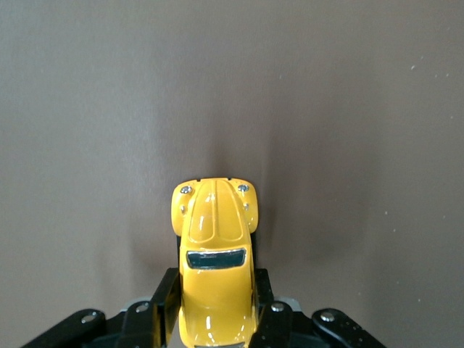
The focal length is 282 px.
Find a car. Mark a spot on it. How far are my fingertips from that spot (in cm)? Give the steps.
Where the fingertips would meet: at (216, 283), depth ~ 16.4 cm
Car: at (214, 261), depth ~ 13.6 cm
Ahead = object depth - fingertip depth = 13.6 - 16.4 = -2.8 cm
Right of the fingertips ~ 0.1 cm
Down from the fingertips ~ -2.1 cm
Total distance = sqrt(ahead**2 + right**2 + down**2) = sqrt((-2.8)**2 + 0.1**2 + (-2.1)**2) = 3.5 cm
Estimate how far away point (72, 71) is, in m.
0.15
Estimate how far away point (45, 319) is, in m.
0.17
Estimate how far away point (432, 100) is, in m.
0.17
